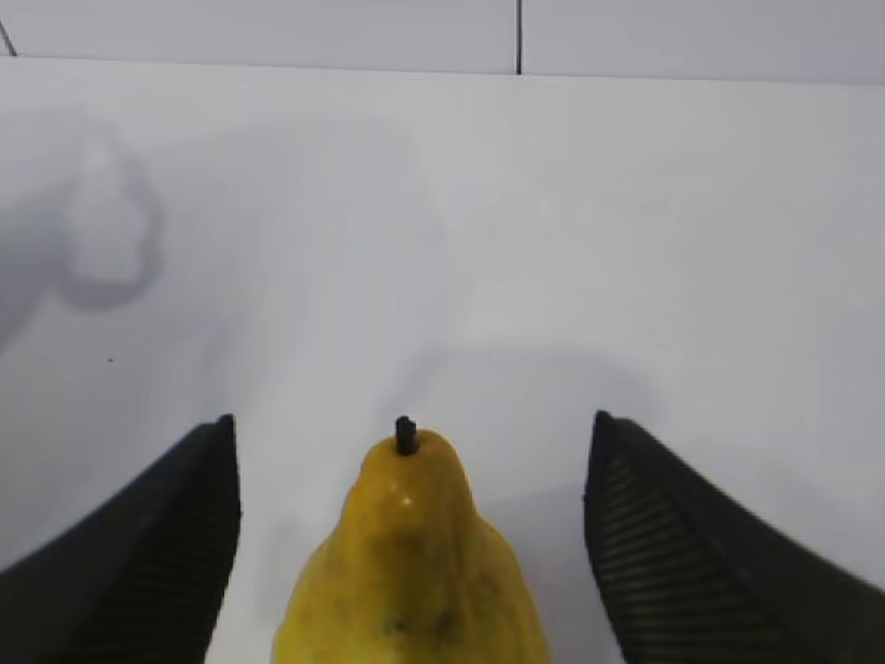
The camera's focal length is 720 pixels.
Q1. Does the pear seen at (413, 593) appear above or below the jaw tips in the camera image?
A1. below

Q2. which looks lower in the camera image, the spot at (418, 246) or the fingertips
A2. the fingertips

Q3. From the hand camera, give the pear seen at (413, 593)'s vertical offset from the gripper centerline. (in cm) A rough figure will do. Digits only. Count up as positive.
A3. -4

